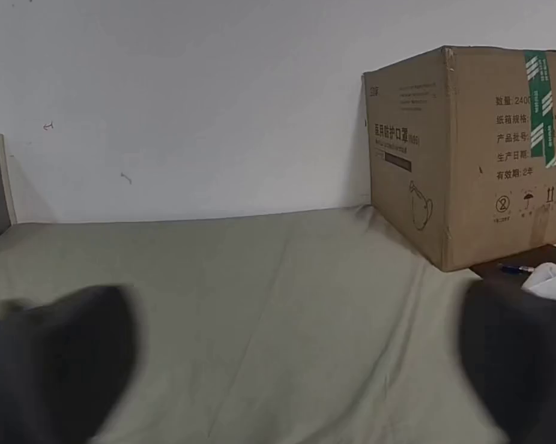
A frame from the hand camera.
From where this photo was taken, how far away is the spot at pixel (x=259, y=135), in millimetres? Digits only. -> 1195
From where this photo was taken, how far away is the spot at pixel (x=101, y=230), in millimetres? Digits only. -> 1149
From where this photo was taken, how far away is the spot at pixel (x=101, y=236), in millimetres? Digits only. -> 1089
